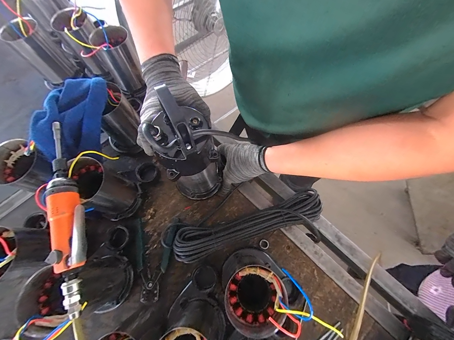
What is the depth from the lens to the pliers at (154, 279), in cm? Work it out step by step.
Edge pixels: (173, 218), (151, 303)
Real span across the line of sight: about 20.7 cm
Span in pixels = sqrt((173 - 151)^2 + (303 - 218)^2) = 88 px
Focal length: about 190 px
Depth = focal length * real span / span in pixels = 190 * 20.7 / 88 = 44.7 cm
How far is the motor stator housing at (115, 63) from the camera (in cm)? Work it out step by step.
Edge pixels: (98, 27), (140, 93)
Real span across the line of sight: about 21.9 cm
Span in pixels = sqrt((140 - 98)^2 + (93 - 27)^2) = 78 px
Depth = focal length * real span / span in pixels = 190 * 21.9 / 78 = 53.3 cm
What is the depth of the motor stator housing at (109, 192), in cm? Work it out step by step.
Edge pixels: (67, 161), (138, 206)
Real span across the line of sight: about 18.8 cm
Span in pixels = sqrt((138 - 67)^2 + (206 - 161)^2) = 84 px
Depth = focal length * real span / span in pixels = 190 * 18.8 / 84 = 42.5 cm
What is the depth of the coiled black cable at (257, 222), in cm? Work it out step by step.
Edge pixels: (172, 249), (320, 199)
Real span across the line of sight: about 37.1 cm
Span in pixels = sqrt((320 - 172)^2 + (249 - 199)^2) = 156 px
Depth = focal length * real span / span in pixels = 190 * 37.1 / 156 = 45.2 cm
